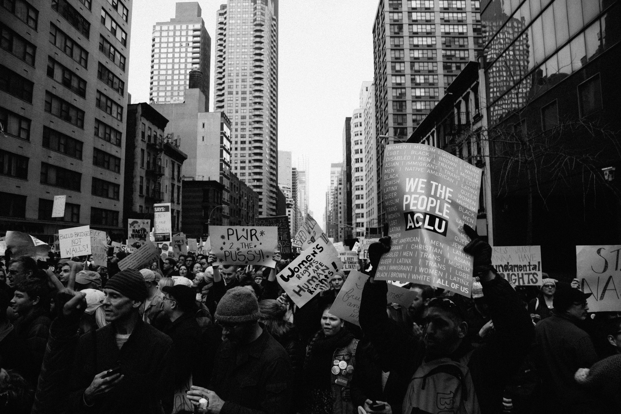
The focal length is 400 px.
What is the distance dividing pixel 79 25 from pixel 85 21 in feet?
4.10

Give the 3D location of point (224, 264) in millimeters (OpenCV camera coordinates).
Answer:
(-1742, 1160, 8039)

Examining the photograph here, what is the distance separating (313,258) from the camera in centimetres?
653

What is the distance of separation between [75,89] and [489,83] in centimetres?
3481

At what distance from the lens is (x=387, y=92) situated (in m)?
72.6

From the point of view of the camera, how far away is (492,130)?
12961 millimetres

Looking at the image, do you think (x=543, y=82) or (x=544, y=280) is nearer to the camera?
(x=544, y=280)

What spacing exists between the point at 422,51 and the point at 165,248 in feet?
217

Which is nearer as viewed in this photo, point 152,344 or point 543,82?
point 152,344

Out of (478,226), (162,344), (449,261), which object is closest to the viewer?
(449,261)

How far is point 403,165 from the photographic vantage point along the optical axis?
310 centimetres

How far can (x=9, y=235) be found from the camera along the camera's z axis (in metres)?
8.37

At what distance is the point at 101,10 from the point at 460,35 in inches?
2270

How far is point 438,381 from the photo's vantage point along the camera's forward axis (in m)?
2.55

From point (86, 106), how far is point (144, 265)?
34.6 m

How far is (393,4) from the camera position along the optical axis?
7188 centimetres

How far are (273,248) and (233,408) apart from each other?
215 inches

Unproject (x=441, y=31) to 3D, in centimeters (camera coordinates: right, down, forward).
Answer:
(2337, -3136, 7062)

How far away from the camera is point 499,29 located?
80.2 feet

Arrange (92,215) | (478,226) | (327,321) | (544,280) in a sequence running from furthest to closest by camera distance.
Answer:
1. (92,215)
2. (478,226)
3. (544,280)
4. (327,321)

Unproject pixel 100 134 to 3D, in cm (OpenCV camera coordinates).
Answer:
(-2115, -730, 3984)

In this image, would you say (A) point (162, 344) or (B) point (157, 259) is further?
(B) point (157, 259)

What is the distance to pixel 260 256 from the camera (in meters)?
8.09
